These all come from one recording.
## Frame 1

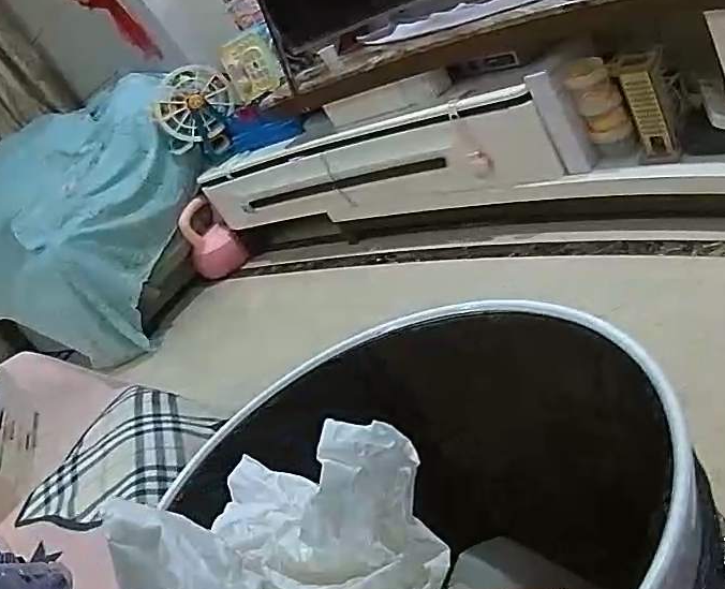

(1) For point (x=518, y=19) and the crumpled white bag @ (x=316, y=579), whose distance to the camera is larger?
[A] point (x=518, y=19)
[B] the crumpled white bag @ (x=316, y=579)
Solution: [A] point (x=518, y=19)
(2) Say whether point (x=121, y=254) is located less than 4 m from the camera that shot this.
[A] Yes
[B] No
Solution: [A] Yes
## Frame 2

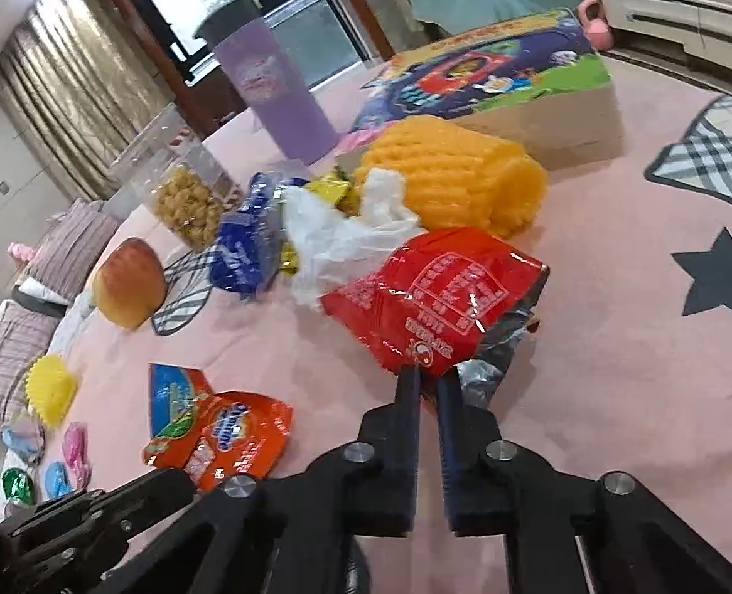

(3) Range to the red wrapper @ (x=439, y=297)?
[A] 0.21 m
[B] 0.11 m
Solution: [B] 0.11 m
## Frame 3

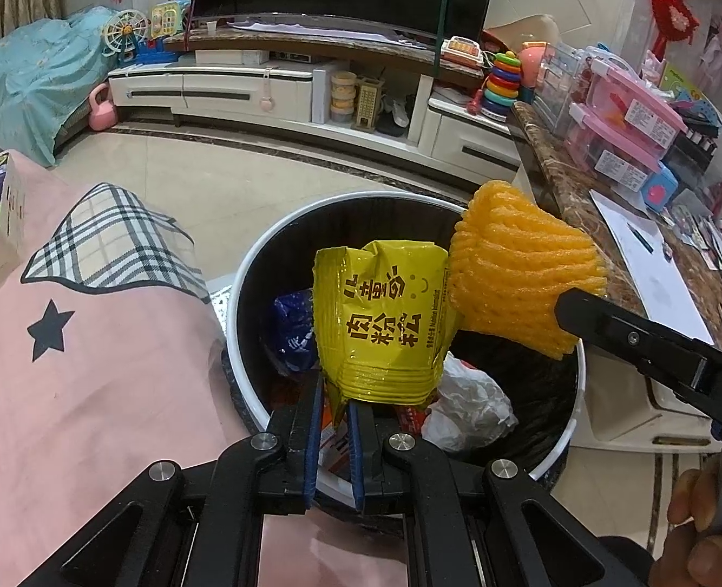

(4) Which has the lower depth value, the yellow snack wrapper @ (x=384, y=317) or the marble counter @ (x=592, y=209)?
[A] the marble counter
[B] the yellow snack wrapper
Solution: [B] the yellow snack wrapper
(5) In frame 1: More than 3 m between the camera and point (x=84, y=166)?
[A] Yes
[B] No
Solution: [B] No
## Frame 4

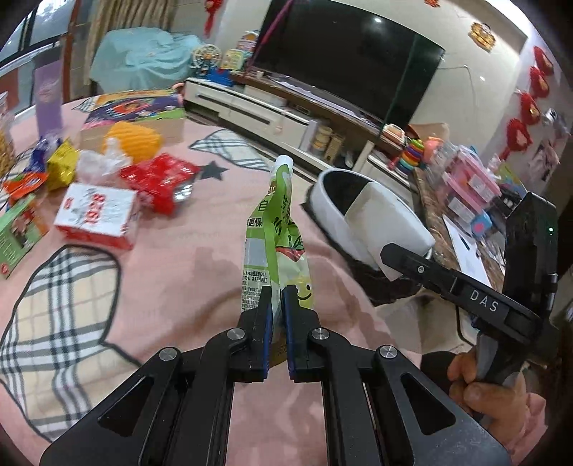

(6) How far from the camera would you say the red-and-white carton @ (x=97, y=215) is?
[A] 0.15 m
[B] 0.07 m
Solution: [A] 0.15 m
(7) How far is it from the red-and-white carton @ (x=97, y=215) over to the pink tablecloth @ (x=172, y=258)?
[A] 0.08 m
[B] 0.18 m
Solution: [A] 0.08 m
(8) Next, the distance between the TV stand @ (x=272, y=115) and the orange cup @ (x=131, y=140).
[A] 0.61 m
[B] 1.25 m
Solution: [B] 1.25 m
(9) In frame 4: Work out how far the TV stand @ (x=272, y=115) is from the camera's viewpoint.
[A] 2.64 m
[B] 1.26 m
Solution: [B] 1.26 m
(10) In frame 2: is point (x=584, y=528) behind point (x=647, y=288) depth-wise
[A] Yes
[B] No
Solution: [B] No
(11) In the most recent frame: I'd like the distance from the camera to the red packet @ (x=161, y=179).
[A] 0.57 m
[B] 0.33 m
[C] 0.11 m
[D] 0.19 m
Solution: [D] 0.19 m
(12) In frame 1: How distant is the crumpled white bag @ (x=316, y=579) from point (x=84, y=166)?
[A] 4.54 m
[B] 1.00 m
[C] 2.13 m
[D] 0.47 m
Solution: [C] 2.13 m
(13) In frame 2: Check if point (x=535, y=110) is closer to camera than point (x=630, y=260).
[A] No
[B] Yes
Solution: [A] No
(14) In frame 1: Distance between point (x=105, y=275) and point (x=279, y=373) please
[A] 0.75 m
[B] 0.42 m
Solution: [A] 0.75 m
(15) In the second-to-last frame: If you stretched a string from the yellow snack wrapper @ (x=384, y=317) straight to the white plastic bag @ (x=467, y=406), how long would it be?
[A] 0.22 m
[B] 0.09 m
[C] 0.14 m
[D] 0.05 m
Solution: [C] 0.14 m
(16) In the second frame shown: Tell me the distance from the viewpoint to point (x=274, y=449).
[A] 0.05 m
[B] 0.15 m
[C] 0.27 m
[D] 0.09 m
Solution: [B] 0.15 m
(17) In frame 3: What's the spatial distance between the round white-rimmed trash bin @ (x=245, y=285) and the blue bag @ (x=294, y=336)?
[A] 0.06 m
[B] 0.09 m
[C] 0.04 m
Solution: [C] 0.04 m
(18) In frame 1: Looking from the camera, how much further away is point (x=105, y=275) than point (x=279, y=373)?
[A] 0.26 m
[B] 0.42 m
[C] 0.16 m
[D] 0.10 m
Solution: [B] 0.42 m
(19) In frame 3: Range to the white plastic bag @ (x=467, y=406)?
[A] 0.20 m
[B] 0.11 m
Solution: [A] 0.20 m
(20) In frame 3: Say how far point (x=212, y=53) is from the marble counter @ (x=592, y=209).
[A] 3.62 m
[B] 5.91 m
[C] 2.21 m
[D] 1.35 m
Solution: [D] 1.35 m
